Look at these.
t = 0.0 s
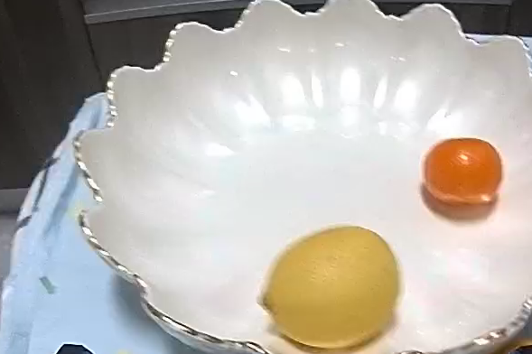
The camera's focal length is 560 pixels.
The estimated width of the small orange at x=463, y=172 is two inches.
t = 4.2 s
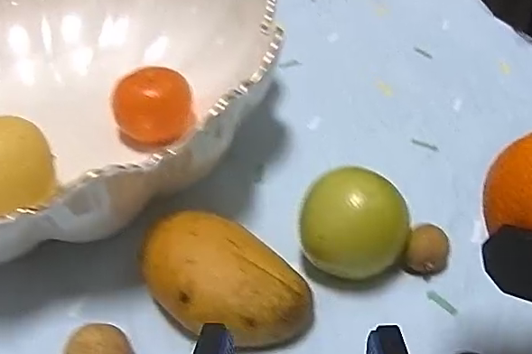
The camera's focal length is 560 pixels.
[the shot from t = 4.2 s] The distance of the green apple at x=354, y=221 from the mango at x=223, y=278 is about two inches.
